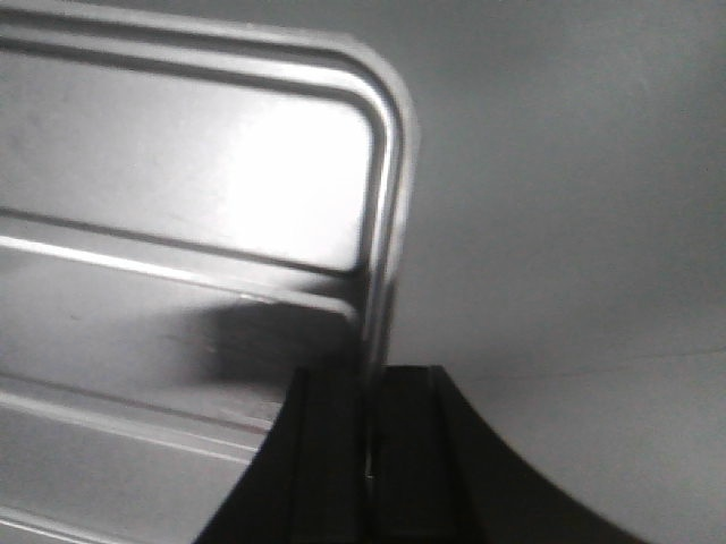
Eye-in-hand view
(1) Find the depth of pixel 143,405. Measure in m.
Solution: 0.138 m
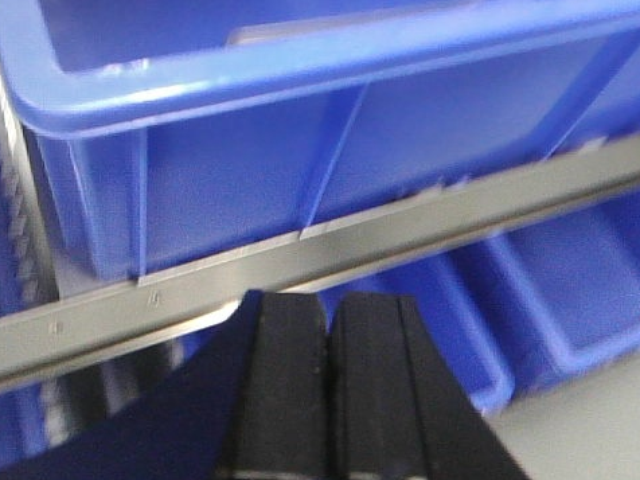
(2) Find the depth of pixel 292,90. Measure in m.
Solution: 0.255 m
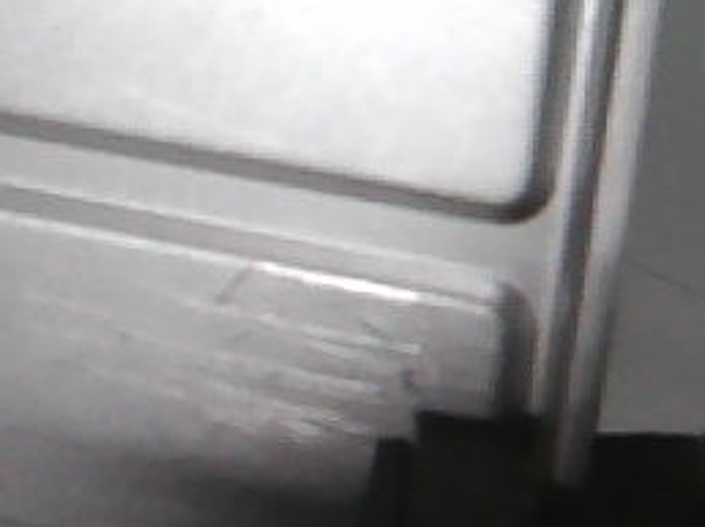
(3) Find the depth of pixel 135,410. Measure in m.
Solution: 0.142 m
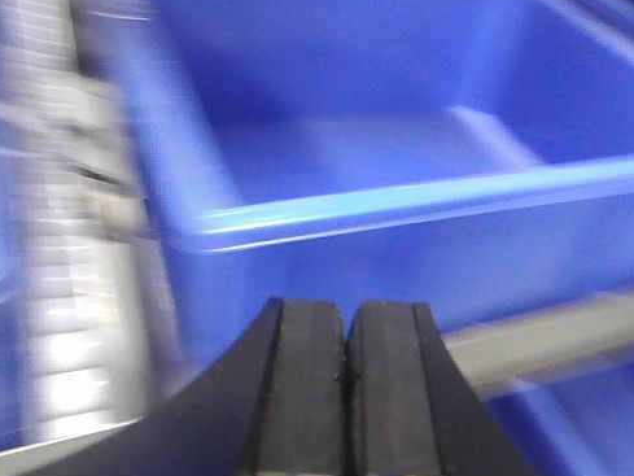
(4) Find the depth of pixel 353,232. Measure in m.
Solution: 0.345 m
